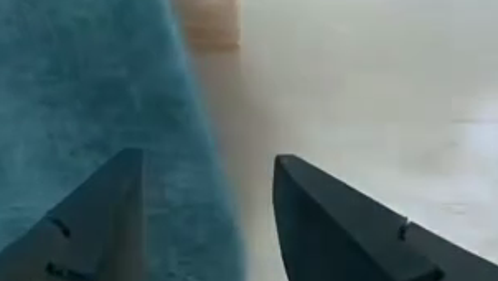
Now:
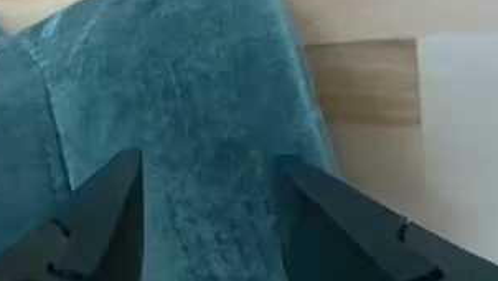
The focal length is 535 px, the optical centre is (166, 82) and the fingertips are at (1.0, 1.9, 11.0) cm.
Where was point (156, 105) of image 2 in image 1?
[33, 50]
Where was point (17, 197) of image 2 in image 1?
out of view
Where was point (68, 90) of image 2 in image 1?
out of view
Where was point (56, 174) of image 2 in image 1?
out of view
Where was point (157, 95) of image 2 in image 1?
[34, 40]
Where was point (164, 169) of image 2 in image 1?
[45, 107]
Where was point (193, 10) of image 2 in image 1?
out of view
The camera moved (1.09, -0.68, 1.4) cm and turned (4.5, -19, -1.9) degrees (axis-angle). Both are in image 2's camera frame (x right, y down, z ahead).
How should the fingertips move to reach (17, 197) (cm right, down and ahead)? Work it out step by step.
Match in image 1: out of view, so can't triangulate
Depth by eye ≈ 16.6 cm
Right of the camera = (x - centre x) * depth / focal length = (17 - 166) * 16.6 / 535 = -4.6 cm
Down from the camera = (y - centre y) * depth / focal length = (197 - 82) * 16.6 / 535 = 3.6 cm
Offset = (right, down, depth) - fingertips = (-4.6, 3.6, 16.6) - (1.0, 1.9, 11.0) = (-5.6, 1.7, 5.6) cm
Would the fingertips close on that exact spot? no
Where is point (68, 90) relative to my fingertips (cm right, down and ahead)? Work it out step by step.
Match in image 1: out of view, so can't triangulate
Depth by eye ≈ 16.2 cm
Right of the camera = (x - centre x) * depth / focal length = (68 - 166) * 16.2 / 535 = -3.0 cm
Down from the camera = (y - centre y) * depth / focal length = (90 - 82) * 16.2 / 535 = 0.2 cm
Offset = (right, down, depth) - fingertips = (-3.0, 0.2, 16.2) - (1.0, 1.9, 11.0) = (-4.0, -1.7, 5.2) cm
Would the fingertips close on that exact spot? no
